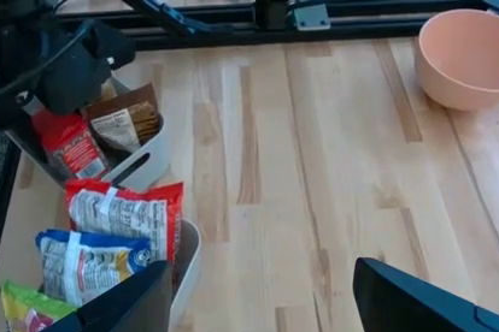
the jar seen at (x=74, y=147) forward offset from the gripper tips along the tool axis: 29 centimetres
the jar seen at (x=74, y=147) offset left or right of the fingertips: Left by 17 centimetres
